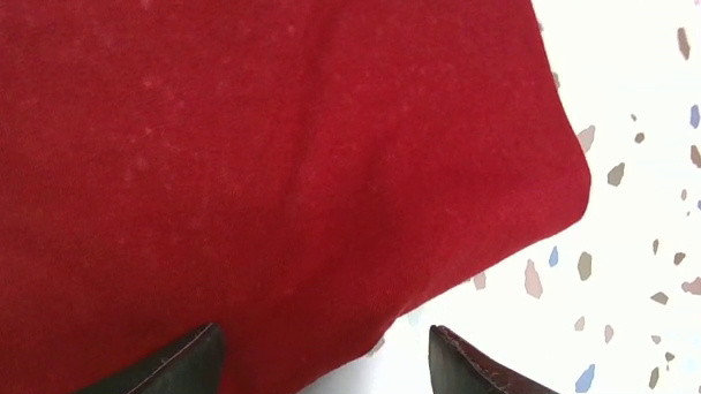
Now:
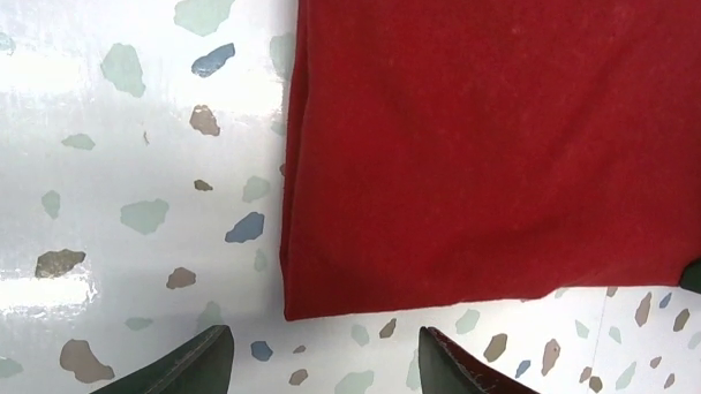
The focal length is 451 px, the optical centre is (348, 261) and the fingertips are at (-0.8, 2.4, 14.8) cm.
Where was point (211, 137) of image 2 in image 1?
out of view
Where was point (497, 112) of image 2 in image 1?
[182, 184]
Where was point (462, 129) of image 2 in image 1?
[152, 223]
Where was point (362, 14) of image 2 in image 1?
out of view
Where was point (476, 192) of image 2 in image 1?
[214, 283]
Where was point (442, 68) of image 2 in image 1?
[85, 172]
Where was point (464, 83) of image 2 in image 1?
[122, 173]
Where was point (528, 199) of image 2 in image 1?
[290, 253]
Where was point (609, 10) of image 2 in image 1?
[268, 0]
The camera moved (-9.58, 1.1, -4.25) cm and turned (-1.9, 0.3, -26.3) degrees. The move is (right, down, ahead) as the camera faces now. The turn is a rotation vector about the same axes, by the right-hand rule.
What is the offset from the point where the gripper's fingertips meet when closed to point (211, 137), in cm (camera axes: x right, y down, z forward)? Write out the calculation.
Same point in image 1: out of view, so can't triangulate
Estimated depth ≈ 15.4 cm
Right of the camera = (x - centre x) × depth / focal length = (211 - 348) × 15.4 / 451 = -4.7 cm
Down from the camera = (y - centre y) × depth / focal length = (137 - 261) × 15.4 / 451 = -4.2 cm
From the fingertips = (right, down, depth) - fingertips = (-4.7, -4.2, 15.4) - (-0.8, 2.4, 14.8) = (-3.9, -6.6, 0.6) cm
Between the fingers? no
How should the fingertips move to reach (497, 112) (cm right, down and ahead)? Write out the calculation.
Same point in image 1: (182, 184)
Lens distortion: small
Without the rotation = (182, 184) rotated by (1.9, -0.3, 26.3) degrees = (233, 102)
Disparity in x = 233 - 497 = -264 px
Pixels from centre = 233 - 348 = -115 px
Depth = (focal length × move right - pixels from centre × move ahead) / disparity = (451 × (-9.58) - (-115) × (-4.25)) / (-264) = (-4320.58 - 488.75) / (-264) = -4809.33 / (-264) = 18.2 cm
Right of the camera = (x - centre x) × depth / focal length = (497 - 348) × 18.2 / 451 = 6.0 cm
Down from the camera = (y - centre y) × depth / focal length = (112 - 261) × 18.2 / 451 = -6.0 cm
From the fingertips = (right, down, depth) - fingertips = (6.0, -6.0, 18.2) - (-0.8, 2.4, 14.8) = (6.8, -8.4, 3.4) cm
Between the fingers? no
